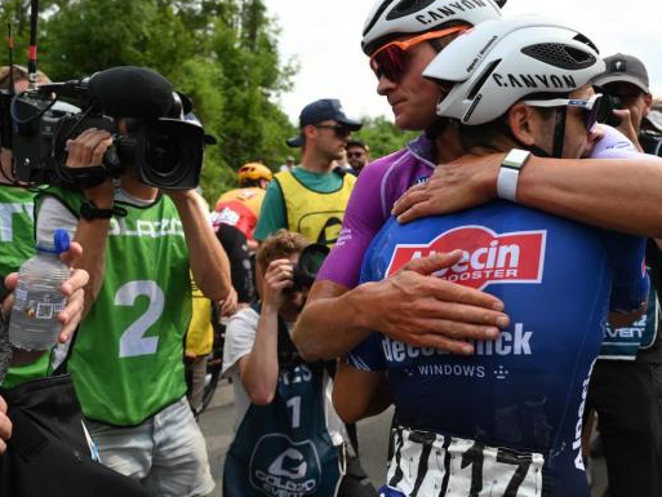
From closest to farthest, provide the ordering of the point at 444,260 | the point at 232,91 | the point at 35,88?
the point at 444,260, the point at 35,88, the point at 232,91

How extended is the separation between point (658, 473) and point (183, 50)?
23118 mm

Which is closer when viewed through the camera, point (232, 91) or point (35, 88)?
point (35, 88)

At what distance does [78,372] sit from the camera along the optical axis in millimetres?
2905

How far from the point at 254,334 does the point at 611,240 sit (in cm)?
203

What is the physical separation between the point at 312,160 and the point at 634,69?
241 cm

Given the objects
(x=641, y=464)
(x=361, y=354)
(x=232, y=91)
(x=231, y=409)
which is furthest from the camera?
(x=232, y=91)

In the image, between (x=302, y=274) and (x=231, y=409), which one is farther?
(x=231, y=409)

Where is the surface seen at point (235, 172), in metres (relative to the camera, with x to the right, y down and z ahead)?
(-3.75, -3.00, 28.27)

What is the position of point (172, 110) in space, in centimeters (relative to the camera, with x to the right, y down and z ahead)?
(-62, -54, 282)

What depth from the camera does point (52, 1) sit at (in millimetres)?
22463

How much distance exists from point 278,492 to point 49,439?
4.95 ft

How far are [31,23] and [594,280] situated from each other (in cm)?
215

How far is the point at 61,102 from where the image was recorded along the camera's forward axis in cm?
264

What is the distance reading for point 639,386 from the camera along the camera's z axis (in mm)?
3154

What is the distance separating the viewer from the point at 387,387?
1.97 metres

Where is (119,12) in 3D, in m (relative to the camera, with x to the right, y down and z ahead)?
(-6.48, -7.23, 21.95)

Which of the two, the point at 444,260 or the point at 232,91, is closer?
the point at 444,260

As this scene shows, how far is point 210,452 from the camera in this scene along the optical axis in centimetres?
554

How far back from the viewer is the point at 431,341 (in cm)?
152

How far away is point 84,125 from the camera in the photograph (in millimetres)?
2582

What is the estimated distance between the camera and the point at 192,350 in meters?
5.30

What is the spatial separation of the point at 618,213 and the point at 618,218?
11 millimetres
